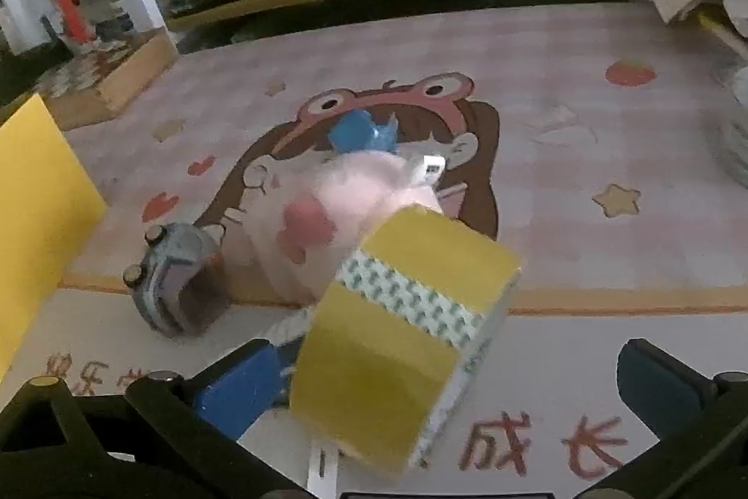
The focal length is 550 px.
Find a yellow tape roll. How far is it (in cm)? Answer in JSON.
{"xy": [403, 331], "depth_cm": 14.5}
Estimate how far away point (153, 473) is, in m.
0.056
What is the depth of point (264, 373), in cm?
11.8
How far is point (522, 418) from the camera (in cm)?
20.4
